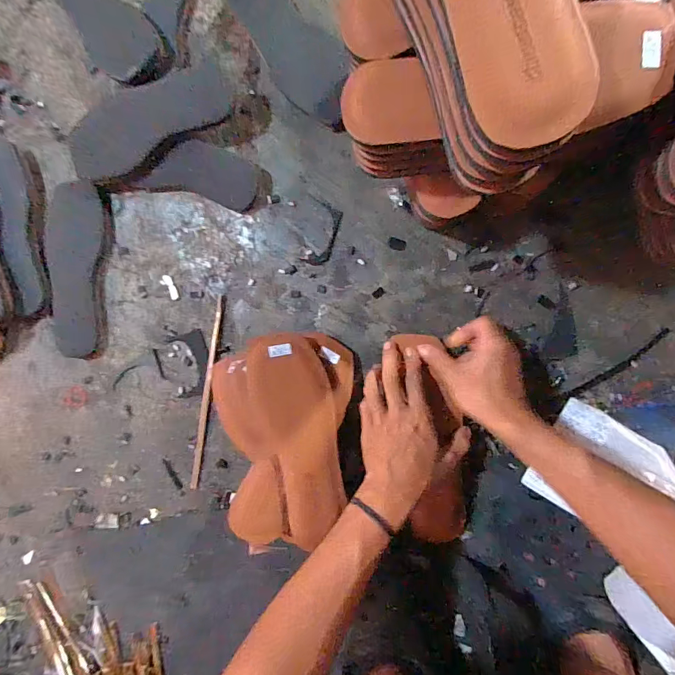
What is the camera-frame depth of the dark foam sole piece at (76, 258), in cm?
52.9
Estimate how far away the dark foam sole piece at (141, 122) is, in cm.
51.1
